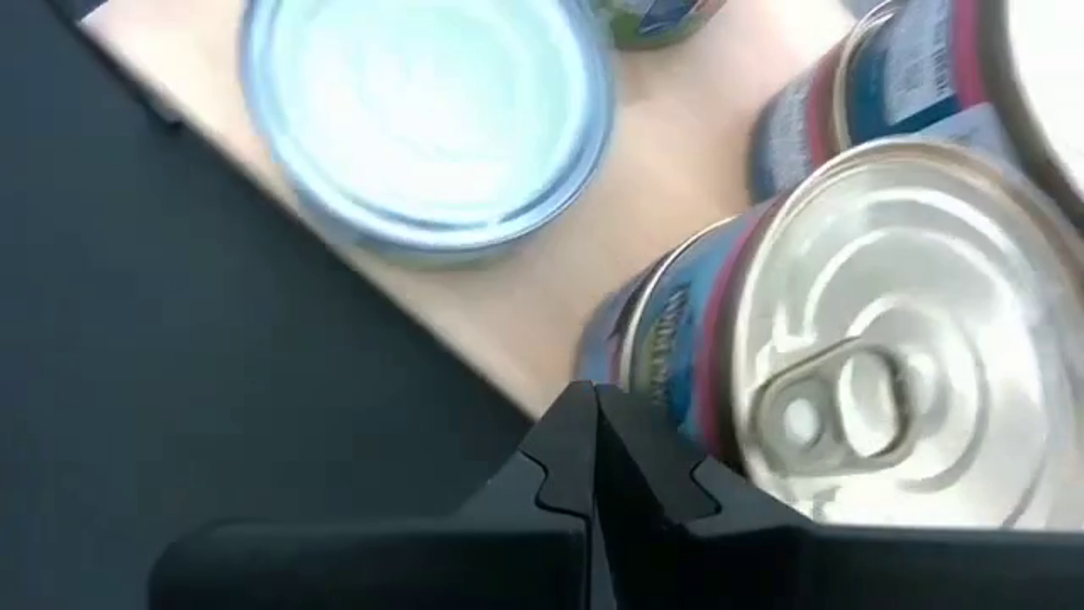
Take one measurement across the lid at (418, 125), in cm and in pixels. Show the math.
Actual size ~ 8.1 cm
Edges: (259, 125), (610, 125)
Apparent size = 610 - 259 = 351 px
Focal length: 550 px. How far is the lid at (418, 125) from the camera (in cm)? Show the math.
Distance from the camera = focal length * actual size / apparent size = 550 * 8.1 / 351 = 12.7 cm
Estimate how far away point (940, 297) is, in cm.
9.8
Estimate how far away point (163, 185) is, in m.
0.176
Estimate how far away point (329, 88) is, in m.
0.120
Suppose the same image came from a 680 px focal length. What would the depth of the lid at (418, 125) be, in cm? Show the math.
Distance from the camera = focal length * actual size / apparent size = 680 * 8.1 / 351 = 15.7 cm
